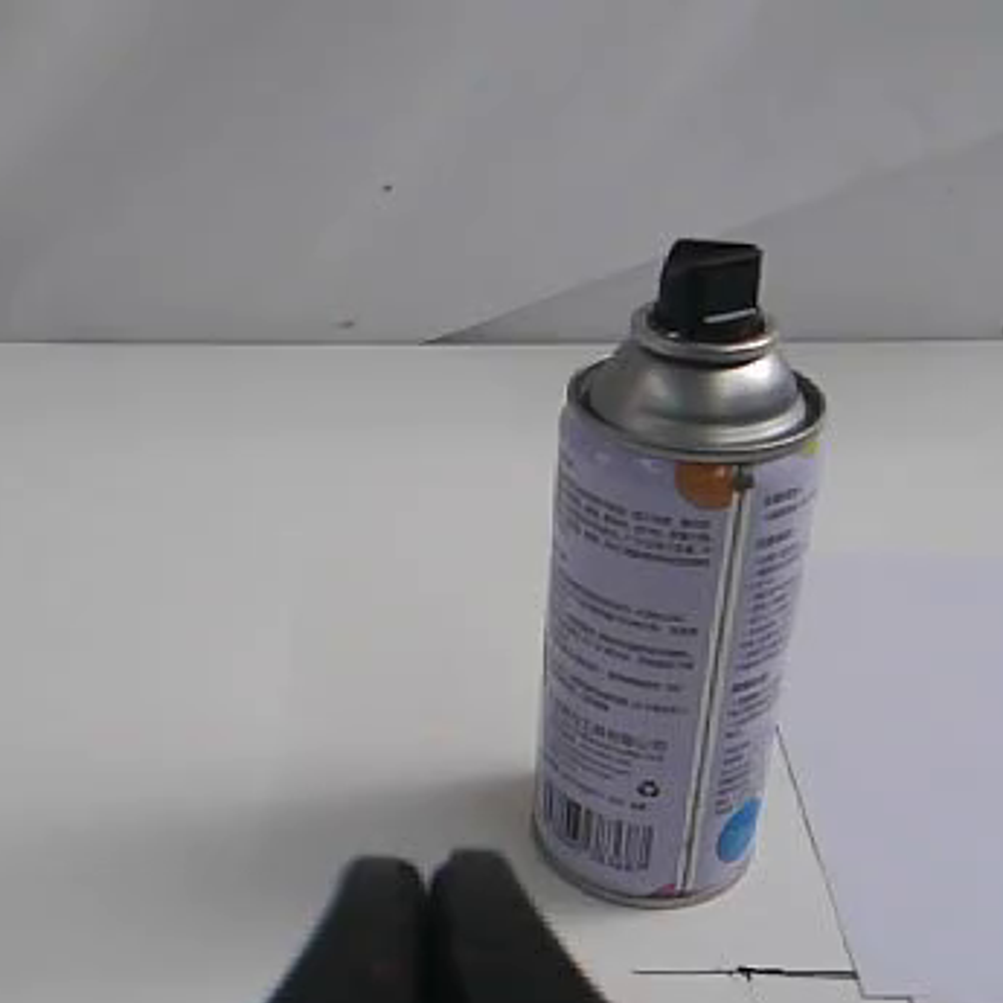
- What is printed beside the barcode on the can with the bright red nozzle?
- The can's nozzle is actually black, and a recycling symbol is printed just above its barcode.
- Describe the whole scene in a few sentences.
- A pale purple spray can with a silver top and a black nozzle stands upright on a white surface, with a plain grey-white backdrop behind it. A pale sheet lies to the right, with some thin black lines near its edge. Two dark gripper fingertips poke in from the bottom of the view.
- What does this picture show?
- It shows an aerosol can standing on a white tabletop in front of a gripper's dark fingertips.
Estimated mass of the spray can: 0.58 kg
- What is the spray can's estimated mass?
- 0.58 kg
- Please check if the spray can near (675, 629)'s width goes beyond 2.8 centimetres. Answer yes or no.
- Yes
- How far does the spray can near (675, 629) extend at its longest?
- ~16.5 centimetres
